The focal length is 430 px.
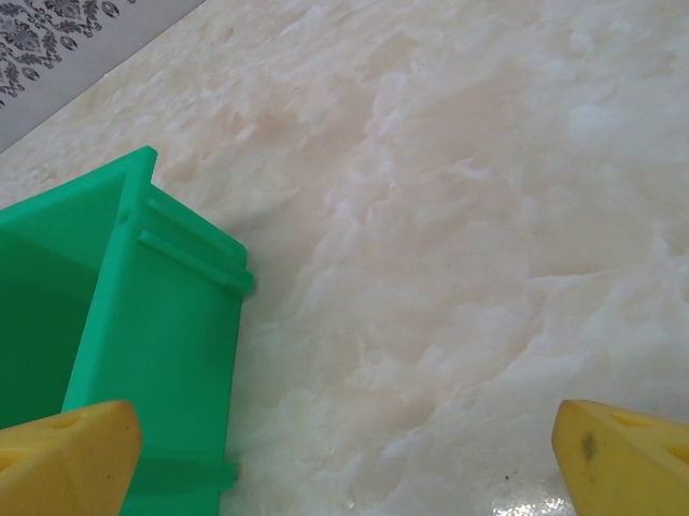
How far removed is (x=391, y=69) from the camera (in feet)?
0.792

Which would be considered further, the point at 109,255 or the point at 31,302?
the point at 31,302

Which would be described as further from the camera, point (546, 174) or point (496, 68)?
point (496, 68)

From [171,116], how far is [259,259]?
190 millimetres

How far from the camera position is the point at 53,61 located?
1.417 ft

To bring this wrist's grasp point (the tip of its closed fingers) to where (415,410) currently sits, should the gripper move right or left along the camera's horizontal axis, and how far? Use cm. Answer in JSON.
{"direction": "right", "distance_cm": 2.6}

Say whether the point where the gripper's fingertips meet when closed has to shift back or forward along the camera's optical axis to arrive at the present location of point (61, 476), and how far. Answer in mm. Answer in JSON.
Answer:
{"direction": "back", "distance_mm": 24}

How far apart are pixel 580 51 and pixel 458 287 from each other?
0.122 meters

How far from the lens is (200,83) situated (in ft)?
1.123

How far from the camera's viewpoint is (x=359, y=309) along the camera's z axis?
18.8cm

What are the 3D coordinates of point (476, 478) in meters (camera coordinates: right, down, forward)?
(0.044, 0.072, 0.140)

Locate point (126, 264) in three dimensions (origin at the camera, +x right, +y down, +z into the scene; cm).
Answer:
(-7.7, 0.1, 14.9)

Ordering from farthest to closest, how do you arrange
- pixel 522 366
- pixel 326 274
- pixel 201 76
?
pixel 201 76
pixel 326 274
pixel 522 366

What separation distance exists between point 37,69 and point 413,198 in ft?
1.503

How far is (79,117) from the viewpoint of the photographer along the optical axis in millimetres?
436

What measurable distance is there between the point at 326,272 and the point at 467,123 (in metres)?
0.098

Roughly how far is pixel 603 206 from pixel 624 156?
2.3 cm

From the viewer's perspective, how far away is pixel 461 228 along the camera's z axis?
7.09 inches

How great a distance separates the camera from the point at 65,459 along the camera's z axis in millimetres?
70

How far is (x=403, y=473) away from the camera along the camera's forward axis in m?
0.151

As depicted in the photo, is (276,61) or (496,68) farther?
(276,61)

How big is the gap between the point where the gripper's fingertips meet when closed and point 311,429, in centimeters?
9.0

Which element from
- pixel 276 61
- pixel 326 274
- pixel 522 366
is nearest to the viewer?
pixel 522 366

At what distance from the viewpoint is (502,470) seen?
138mm

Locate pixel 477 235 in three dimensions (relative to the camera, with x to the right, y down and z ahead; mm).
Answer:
(55, -11, 175)

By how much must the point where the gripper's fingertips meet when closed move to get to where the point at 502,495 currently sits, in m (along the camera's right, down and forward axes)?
(0.050, 0.039, 0.041)

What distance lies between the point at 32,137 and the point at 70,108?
0.213ft
